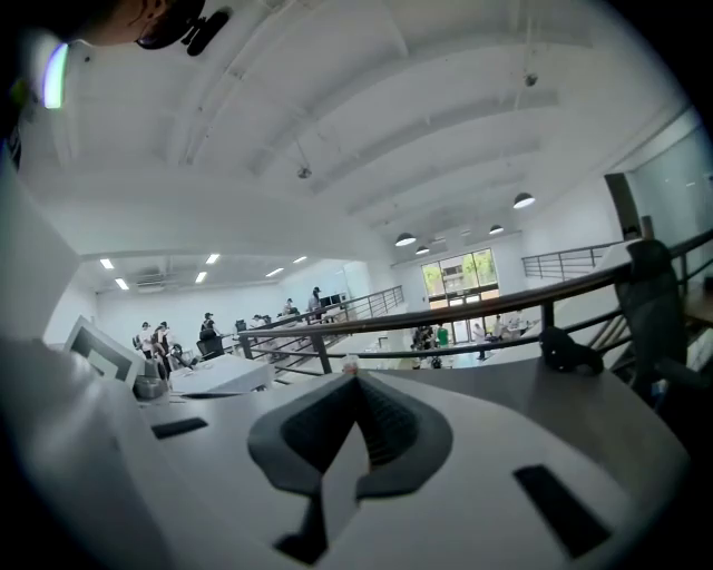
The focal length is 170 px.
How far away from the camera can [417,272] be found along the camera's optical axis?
6.649 metres

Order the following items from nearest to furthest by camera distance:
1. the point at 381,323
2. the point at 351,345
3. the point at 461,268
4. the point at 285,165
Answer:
the point at 381,323
the point at 285,165
the point at 351,345
the point at 461,268

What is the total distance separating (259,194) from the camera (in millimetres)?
2623

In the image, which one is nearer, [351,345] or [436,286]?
[351,345]

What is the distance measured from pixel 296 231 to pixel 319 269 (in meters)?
2.648

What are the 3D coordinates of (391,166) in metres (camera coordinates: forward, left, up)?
(3.285, -0.739, 2.804)

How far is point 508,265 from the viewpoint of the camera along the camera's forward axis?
17.270 feet

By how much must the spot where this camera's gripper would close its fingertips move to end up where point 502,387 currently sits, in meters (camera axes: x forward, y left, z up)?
(0.337, -0.522, -0.297)

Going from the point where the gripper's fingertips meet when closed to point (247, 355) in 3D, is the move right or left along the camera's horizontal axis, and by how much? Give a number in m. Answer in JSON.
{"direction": "left", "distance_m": 1.480}

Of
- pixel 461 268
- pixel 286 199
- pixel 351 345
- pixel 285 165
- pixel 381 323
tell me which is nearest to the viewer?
pixel 381 323

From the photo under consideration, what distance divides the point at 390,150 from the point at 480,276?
18.516ft

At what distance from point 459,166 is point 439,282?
421.6cm

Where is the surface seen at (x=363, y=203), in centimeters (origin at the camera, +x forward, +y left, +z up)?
(452.6, -14.0, 250.3)

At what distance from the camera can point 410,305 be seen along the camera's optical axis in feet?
22.332

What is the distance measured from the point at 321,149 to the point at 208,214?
7.192ft

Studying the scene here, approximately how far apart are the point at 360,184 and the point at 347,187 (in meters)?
0.339

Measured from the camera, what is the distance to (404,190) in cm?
404.2

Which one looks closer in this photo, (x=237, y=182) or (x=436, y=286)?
(x=237, y=182)

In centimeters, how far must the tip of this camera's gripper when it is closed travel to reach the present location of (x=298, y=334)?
134.8

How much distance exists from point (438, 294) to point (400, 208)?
365.0cm

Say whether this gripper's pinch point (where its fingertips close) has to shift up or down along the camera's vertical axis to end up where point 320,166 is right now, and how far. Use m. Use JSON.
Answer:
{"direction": "up", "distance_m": 2.566}

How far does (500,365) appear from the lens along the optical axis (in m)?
0.569

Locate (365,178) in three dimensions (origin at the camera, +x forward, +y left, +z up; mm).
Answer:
(3577, -169, 2650)

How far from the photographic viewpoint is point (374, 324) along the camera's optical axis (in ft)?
3.181

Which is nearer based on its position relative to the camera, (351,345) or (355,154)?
(355,154)

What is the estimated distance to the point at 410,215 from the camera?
532.7cm

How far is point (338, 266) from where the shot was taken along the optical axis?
5679 millimetres
